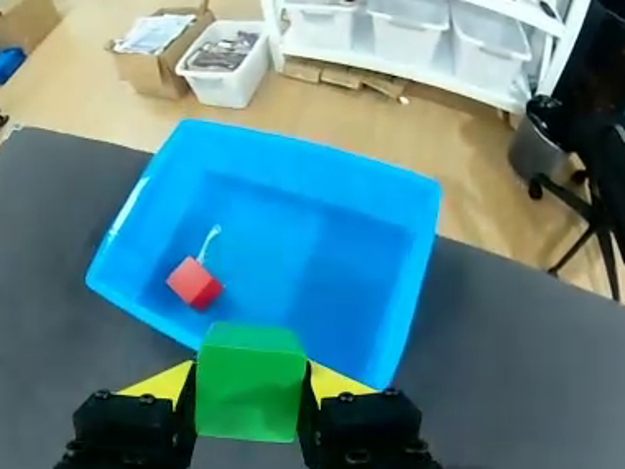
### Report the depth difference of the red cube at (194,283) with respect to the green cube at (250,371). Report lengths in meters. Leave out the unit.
0.156

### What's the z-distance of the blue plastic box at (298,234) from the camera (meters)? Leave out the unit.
0.302

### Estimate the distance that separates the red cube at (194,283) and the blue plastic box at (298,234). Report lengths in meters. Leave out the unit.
0.098

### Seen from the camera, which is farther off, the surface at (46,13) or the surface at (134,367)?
surface at (46,13)

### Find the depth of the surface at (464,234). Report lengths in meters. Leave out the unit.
1.060

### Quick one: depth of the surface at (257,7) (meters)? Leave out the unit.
1.666

